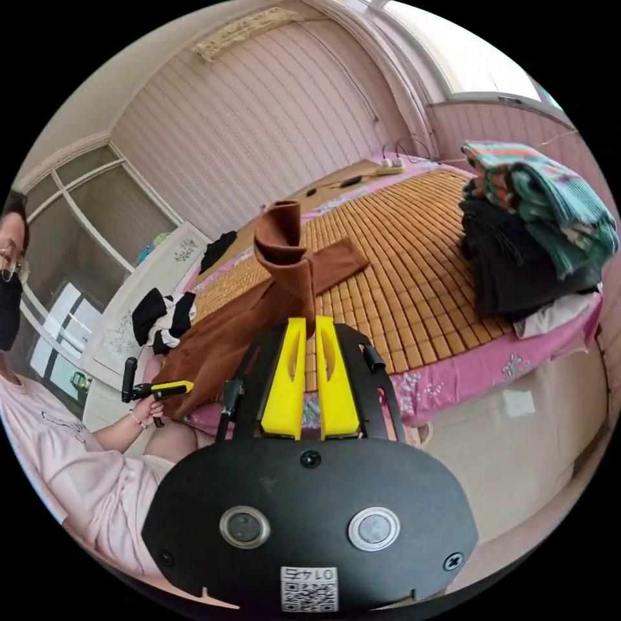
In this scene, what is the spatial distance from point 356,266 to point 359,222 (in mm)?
249

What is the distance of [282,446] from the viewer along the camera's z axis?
0.047 metres

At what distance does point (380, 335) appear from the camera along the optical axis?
0.978 feet

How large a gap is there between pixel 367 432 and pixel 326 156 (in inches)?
76.09

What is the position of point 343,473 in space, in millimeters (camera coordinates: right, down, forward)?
(9, 44, 39)

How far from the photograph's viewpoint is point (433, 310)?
0.269m

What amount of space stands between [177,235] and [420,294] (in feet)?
7.084

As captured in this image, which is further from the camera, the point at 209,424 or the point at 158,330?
the point at 158,330

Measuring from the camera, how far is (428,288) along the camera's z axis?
0.296m

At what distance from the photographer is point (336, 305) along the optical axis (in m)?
0.394

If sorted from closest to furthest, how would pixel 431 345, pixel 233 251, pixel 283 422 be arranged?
pixel 283 422 → pixel 431 345 → pixel 233 251

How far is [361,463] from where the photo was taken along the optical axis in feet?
0.136

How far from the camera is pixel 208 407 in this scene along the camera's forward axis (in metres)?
0.425

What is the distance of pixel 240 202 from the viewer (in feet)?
5.205

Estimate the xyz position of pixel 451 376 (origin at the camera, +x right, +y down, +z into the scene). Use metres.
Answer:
(0.203, 0.086, 0.210)

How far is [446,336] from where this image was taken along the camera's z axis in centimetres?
23.5

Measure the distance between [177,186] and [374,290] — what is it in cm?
230.4

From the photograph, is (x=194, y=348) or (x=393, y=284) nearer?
(x=393, y=284)

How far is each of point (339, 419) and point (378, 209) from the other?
0.691 m

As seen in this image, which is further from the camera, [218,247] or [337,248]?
[218,247]

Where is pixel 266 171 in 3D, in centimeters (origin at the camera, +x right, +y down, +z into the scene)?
(-42.8, -138.5, 137.7)

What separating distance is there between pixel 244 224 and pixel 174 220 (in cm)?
90.4

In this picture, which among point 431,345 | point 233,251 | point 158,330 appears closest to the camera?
point 431,345
